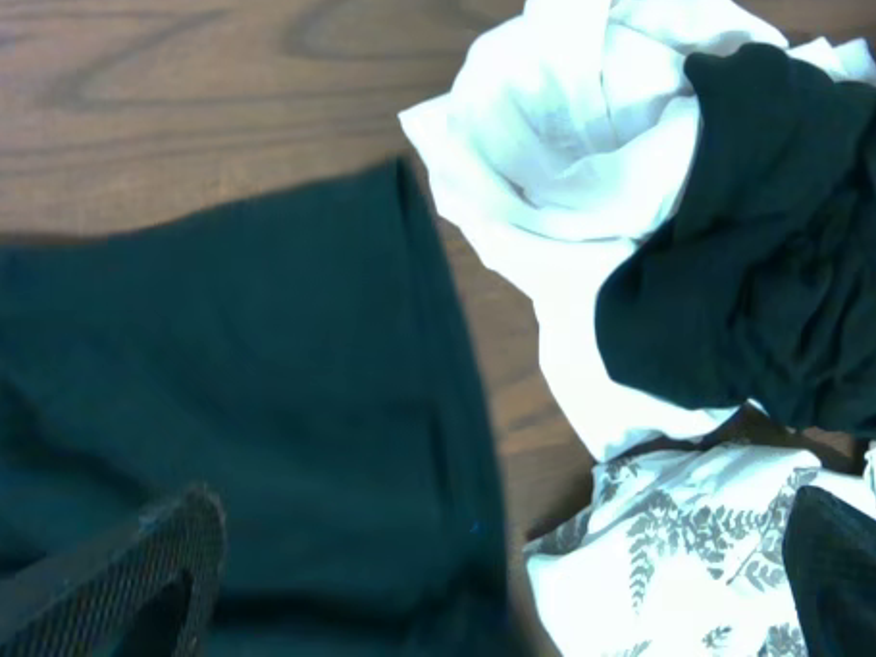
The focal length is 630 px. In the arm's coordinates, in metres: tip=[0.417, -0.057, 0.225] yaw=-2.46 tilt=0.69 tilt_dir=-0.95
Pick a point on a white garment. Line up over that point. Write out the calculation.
White garment: at (565, 97)
Going straight down, the gripper lands at: (482, 492)
Error right in the image ≈ 0.038 m
Error up in the image ≈ 0.189 m
Image right, in the arm's axes = (cos(yaw), sin(yaw)) = (cos(-2.46), sin(-2.46)) = (-0.777, -0.630)
Image up, in the arm's axes = (-sin(yaw), cos(yaw)) = (0.630, -0.777)
Move = error right × image right + error up × image up = 0.038 × (-0.777, -0.630) + 0.189 × (0.630, -0.777) = (0.090, -0.171) m
Target = tip + move = (0.417, -0.057) + (0.090, -0.171) = (0.507, -0.228) m
Length of the move = √(0.090² + (-0.171)²) = 0.193 m
Already lined up (within 0.02 m)? 0.193 ≥ 0.02, so no
